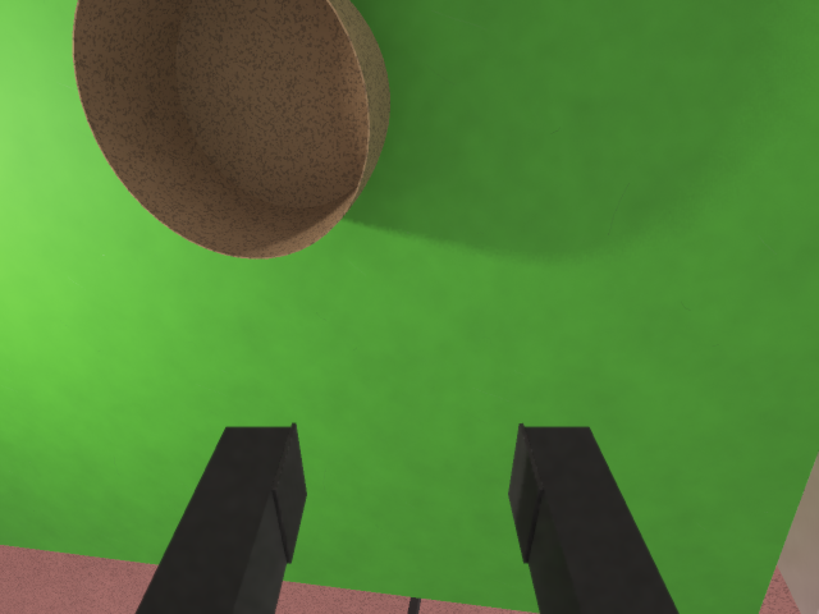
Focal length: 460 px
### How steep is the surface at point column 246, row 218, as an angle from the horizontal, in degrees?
83 degrees

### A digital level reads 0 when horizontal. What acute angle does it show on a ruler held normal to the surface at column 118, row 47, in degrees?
5 degrees

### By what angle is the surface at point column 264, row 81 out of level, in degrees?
0 degrees

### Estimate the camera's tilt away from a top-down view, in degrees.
32 degrees

